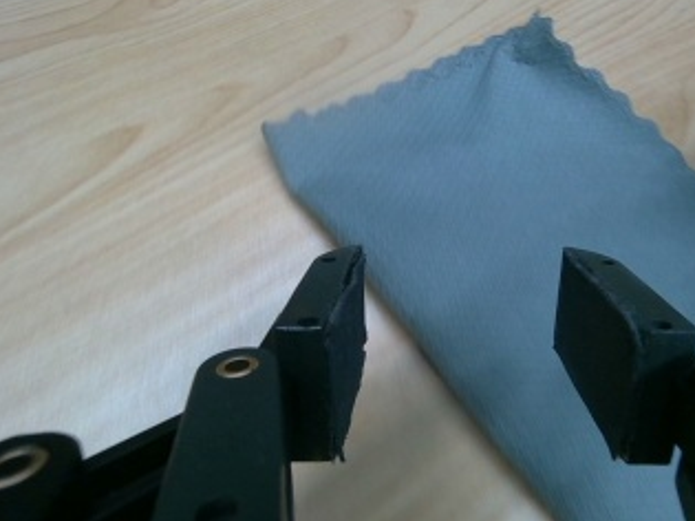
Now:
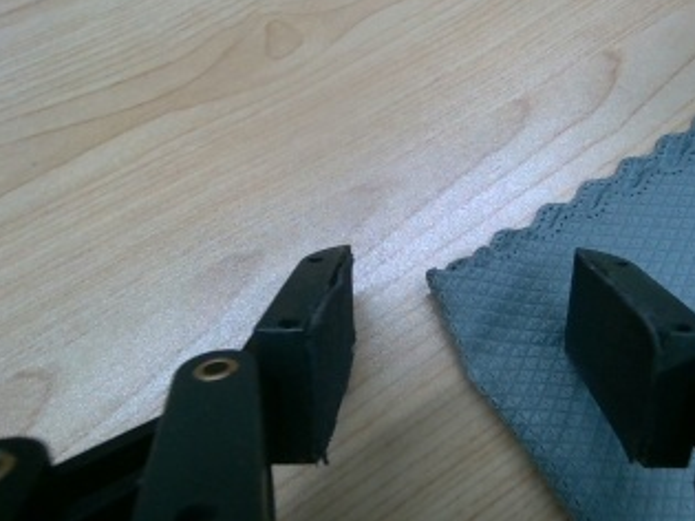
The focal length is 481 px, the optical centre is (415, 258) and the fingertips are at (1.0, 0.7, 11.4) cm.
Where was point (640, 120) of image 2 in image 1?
[425, 49]
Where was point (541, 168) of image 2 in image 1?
[354, 76]
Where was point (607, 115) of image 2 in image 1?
[403, 47]
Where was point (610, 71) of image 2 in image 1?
[406, 21]
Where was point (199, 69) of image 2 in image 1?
[97, 12]
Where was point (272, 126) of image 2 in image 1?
[154, 51]
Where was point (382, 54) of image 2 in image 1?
[243, 7]
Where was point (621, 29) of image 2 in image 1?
out of view
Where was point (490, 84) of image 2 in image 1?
[320, 28]
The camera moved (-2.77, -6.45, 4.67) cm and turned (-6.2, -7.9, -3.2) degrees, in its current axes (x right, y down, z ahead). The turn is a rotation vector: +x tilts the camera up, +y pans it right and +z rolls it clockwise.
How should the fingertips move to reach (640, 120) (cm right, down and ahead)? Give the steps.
Match in image 1: (425, 49)
Lens distortion: small
Corrected for the turn = (425, 49) rotated by (6.2, 7.9, 3.2) degrees = (509, -17)
Disparity in y = -17 - 120 = -137 px
Pixels from centre = -17 - 258 = -275 px
Depth = (focal length * move down - pixels from centre * move ahead) / disparity = (481 * (-6.45) - (-275) * 4.67) / (-137) = (-3102.45 - (-1284.25)) / (-137) = -1818.2 / (-137) = 13.3 cm
Right of the camera = (x - centre x) * depth / focal length = (640 - 415) * 13.3 / 481 = 6.2 cm
Down from the camera = (y - centre y) * depth / focal length = (120 - 258) * 13.3 / 481 = -3.8 cm
From the fingertips = (right, down, depth) - fingertips = (6.2, -3.8, 13.3) - (1.0, 0.7, 11.4) = (5.2, -4.5, 1.9) cm
Between the fingers? no
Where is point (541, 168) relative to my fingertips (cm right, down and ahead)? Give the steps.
Match in image 1: (354, 76)
Lens distortion: small
Corrected for the turn = (354, 76) rotated by (6.2, 7.9, 3.2) degrees = (431, 14)
Disparity in y = 14 - 168 = -154 px
Pixels from centre = 14 - 258 = -244 px
Depth = (focal length * move down - pixels from centre * move ahead) / disparity = (481 * (-6.45) - (-244) * 4.67) / (-154) = (-3102.45 - (-1139.48)) / (-154) = -1962.97 / (-154) = 12.7 cm
Right of the camera = (x - centre x) * depth / focal length = (541 - 415) * 12.7 / 481 = 3.3 cm
Down from the camera = (y - centre y) * depth / focal length = (168 - 258) * 12.7 / 481 = -2.4 cm
From the fingertips = (right, down, depth) - fingertips = (3.3, -2.4, 12.7) - (1.0, 0.7, 11.4) = (2.3, -3.1, 1.3) cm
Between the fingers? no
